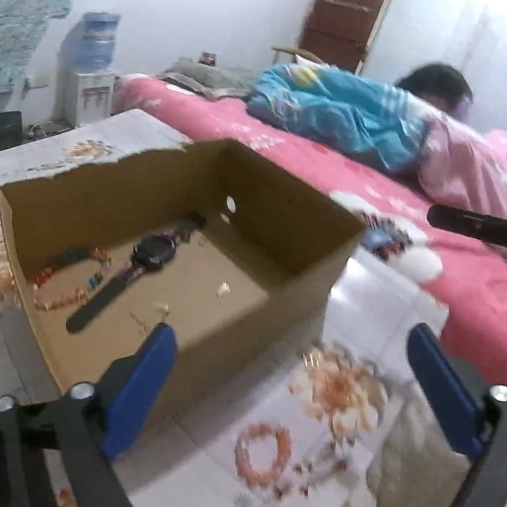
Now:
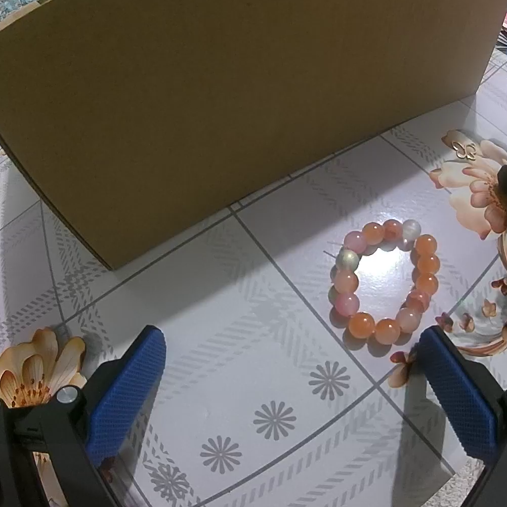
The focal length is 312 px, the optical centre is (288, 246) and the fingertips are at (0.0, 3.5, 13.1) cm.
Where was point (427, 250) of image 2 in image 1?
[284, 436]
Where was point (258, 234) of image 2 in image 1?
[191, 433]
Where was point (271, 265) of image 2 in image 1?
[201, 451]
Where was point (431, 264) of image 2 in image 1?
[287, 443]
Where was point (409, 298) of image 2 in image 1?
[276, 461]
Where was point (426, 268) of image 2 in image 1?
[284, 445]
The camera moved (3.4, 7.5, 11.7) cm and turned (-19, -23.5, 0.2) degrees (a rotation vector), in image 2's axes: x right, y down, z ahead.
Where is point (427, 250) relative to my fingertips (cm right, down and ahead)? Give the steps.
In image 1: (284, 436)
Lens distortion: too large to triangulate
Estimated depth ~ 12.5 cm
Right of the camera ~ 6.0 cm
Down from the camera ~ 0.1 cm
From the fingertips = (right, down, depth) - fingertips = (6.0, 0.1, 12.5) - (0.0, 3.5, 13.1) = (6.0, -3.4, -0.6) cm
Between the fingers? no
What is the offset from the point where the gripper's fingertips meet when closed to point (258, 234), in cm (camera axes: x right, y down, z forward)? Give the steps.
In image 1: (191, 433)
Lens distortion: too large to triangulate
Estimated depth ~ 13.8 cm
Right of the camera = (x - centre x) * depth / focal length = (258 - 288) * 13.8 / 312 = -1.3 cm
Down from the camera = (y - centre y) * depth / focal length = (234 - 246) * 13.8 / 312 = -0.5 cm
From the fingertips = (right, down, depth) - fingertips = (-1.3, -0.5, 13.8) - (0.0, 3.5, 13.1) = (-1.3, -4.0, 0.7) cm
Between the fingers? no
